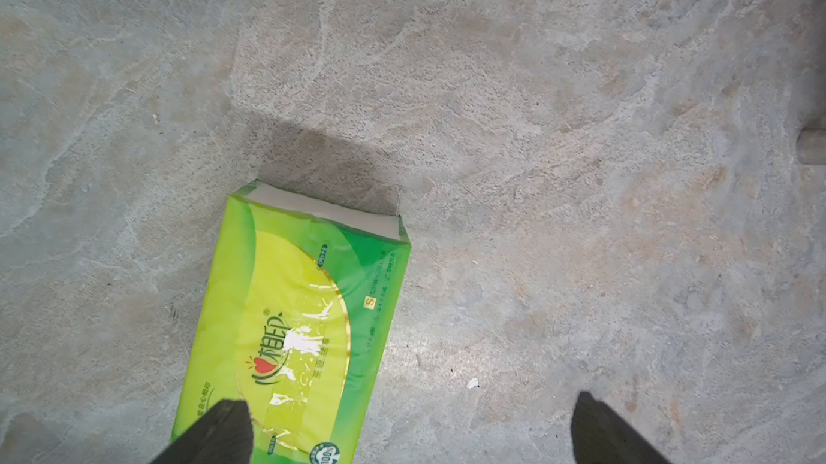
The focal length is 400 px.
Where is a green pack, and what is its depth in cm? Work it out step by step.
Location: (307, 270)
Edge pixels: (201, 312), (381, 356)
Size in pixels = sqrt((381 - 201)^2 + (356 - 312)^2) = 185 px
True size ≈ 9.1 cm
Distance = focal length * true size / size in pixels = 400 * 9.1 / 185 = 19.7 cm
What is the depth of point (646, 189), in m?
0.296
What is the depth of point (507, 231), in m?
0.282
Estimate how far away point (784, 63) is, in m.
0.301
